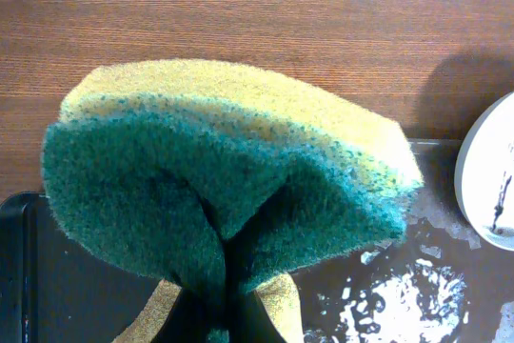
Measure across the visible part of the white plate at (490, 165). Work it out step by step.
Actual span: about 14.8 cm
Opposite edges: (489, 108), (489, 242)
Span in pixels = 242 - 108 = 134 px
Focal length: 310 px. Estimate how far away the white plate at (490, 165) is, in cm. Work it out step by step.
Depth = focal length * actual span / span in pixels = 310 * 14.8 / 134 = 34.2 cm
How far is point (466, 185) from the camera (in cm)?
33.4
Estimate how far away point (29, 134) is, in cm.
29.8
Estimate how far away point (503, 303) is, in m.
0.36
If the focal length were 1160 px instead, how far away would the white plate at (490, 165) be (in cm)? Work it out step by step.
Depth = focal length * actual span / span in pixels = 1160 * 14.8 / 134 = 128.1 cm
